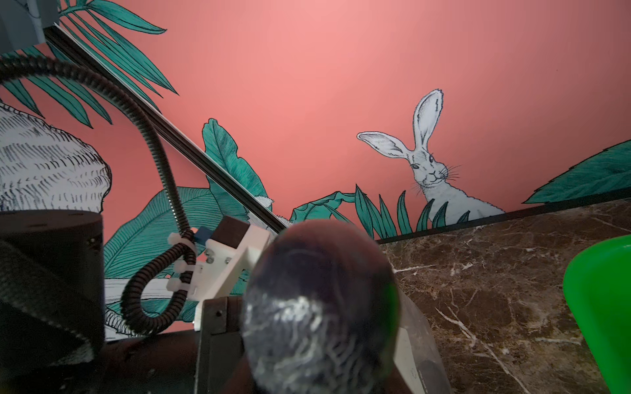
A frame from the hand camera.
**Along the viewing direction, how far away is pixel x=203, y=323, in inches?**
Approximately 4.7 in.

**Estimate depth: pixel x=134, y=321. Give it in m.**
Approximately 0.129 m.

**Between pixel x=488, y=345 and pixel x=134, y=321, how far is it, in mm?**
Approximately 453 mm.

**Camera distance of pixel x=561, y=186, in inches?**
Approximately 15.5 in.

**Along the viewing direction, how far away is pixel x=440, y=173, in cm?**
Approximately 46.5 cm.

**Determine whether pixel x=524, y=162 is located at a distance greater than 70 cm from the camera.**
No.

